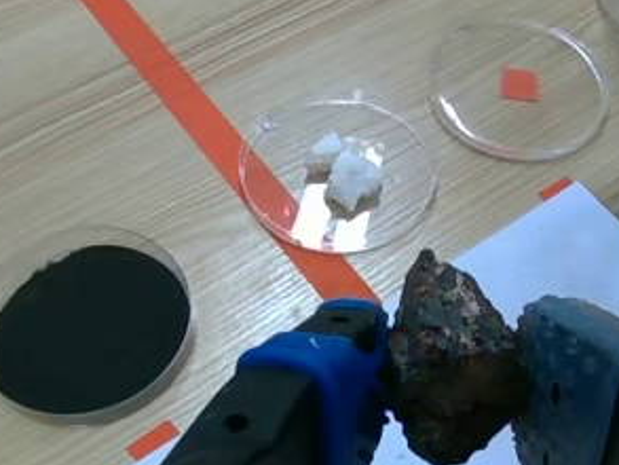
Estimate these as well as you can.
Which one is less deep in the scene, the point at (480,22) or the mineral at (455,364)?

the mineral at (455,364)

distance from camera to the point at (174,163)?

~16.0 inches

